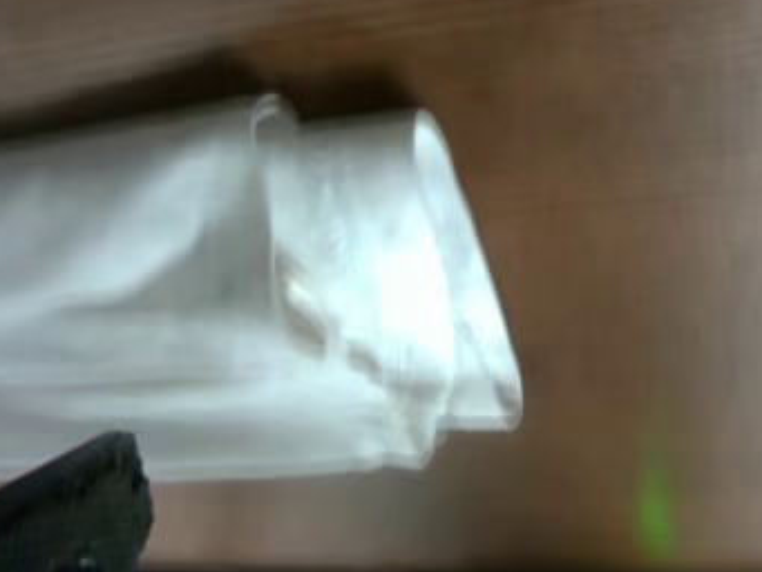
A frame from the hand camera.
Operator: is it lined up with the white fabric near [193, 280] within 1.5 inches or not
Robot: no
Operator: How much approach distance remains between the fingertips and the white fabric near [193, 280] (inches)?
Robot: 2
